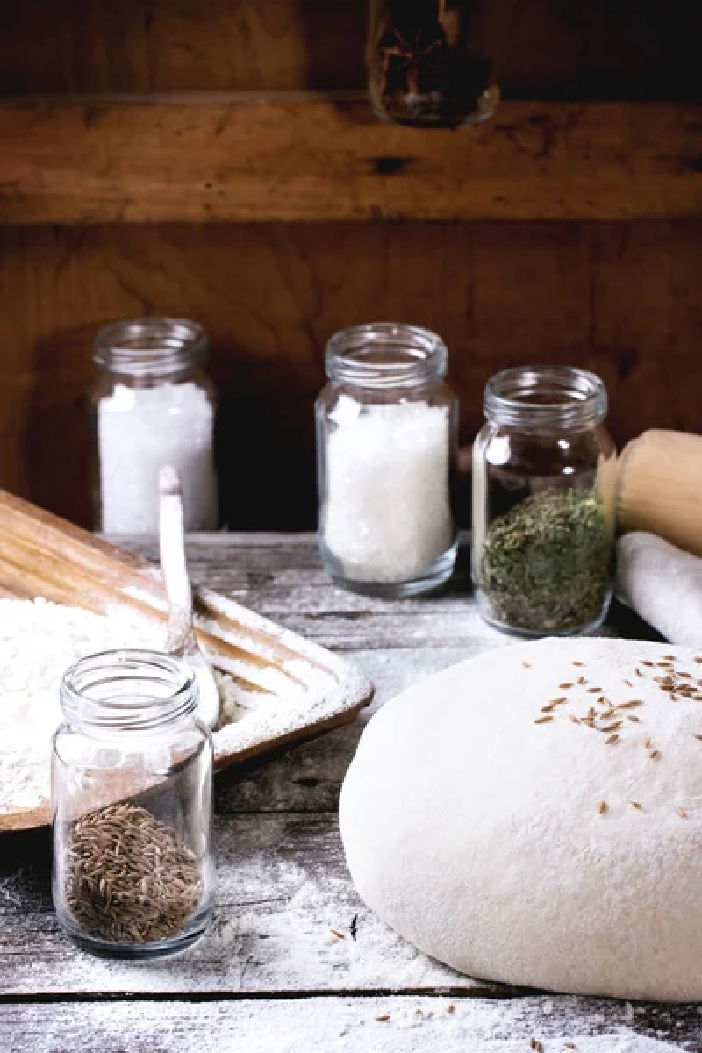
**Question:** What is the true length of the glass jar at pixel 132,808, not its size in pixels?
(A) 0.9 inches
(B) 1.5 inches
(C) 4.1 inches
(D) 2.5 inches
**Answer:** (C)

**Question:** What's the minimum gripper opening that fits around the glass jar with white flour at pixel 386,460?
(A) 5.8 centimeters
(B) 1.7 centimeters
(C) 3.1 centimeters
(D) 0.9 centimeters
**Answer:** (A)

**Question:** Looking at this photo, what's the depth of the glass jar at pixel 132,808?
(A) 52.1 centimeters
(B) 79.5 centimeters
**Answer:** (B)

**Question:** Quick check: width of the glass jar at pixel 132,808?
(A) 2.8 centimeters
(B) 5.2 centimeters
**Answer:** (B)

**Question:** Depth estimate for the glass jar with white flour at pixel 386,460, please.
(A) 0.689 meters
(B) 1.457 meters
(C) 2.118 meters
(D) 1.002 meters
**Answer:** (D)

